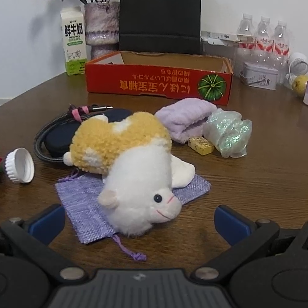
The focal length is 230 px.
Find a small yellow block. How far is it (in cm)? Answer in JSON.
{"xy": [200, 145], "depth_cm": 29.1}
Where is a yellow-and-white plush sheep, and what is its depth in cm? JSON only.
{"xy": [131, 166], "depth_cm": 18.1}
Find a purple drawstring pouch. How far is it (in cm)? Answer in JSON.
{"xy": [85, 203], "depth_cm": 21.1}
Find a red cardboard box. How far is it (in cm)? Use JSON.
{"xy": [158, 82], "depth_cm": 45.9}
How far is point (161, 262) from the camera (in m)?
0.164
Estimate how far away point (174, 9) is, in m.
0.562
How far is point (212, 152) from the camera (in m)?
0.294
